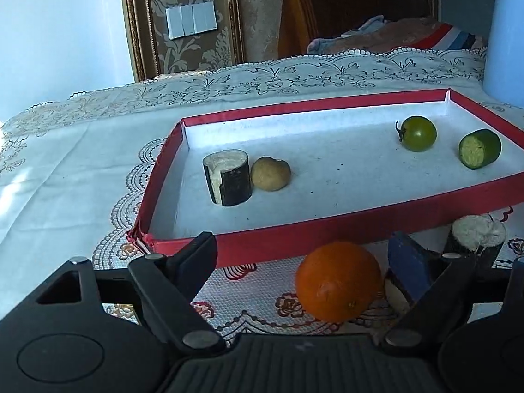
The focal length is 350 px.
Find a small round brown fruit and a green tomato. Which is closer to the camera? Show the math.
Small round brown fruit: pixel (269, 175), depth ≈ 26.1 cm
Green tomato: pixel (418, 133), depth ≈ 30.3 cm
Compare the depths: 26.1 < 30.3
Closer to the camera: small round brown fruit
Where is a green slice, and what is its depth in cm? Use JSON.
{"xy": [480, 148], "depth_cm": 27.0}
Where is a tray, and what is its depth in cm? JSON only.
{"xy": [357, 185], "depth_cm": 27.5}
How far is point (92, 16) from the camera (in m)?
0.691
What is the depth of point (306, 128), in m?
0.365
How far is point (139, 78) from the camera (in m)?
0.804
